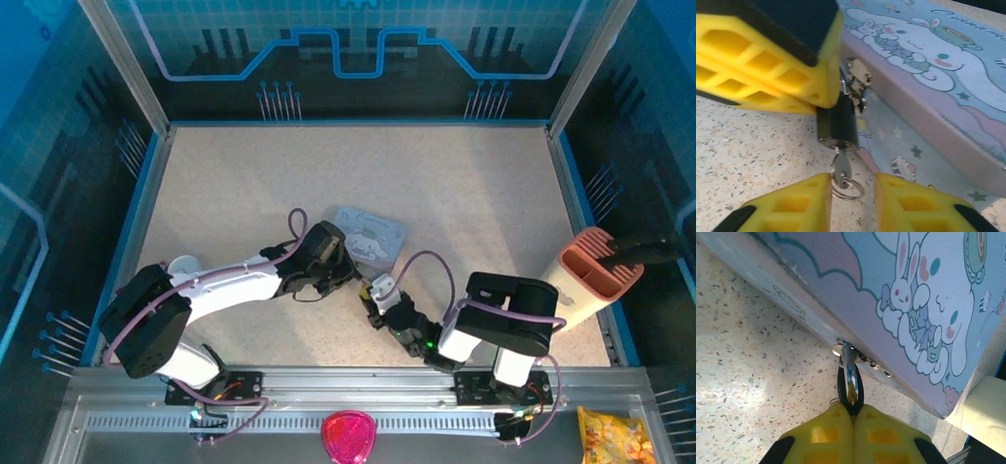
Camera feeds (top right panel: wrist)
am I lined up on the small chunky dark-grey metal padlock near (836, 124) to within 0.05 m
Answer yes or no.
Yes
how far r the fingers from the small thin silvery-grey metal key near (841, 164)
Around 0.011 m
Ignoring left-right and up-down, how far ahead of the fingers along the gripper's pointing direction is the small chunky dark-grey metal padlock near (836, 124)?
Around 0.010 m
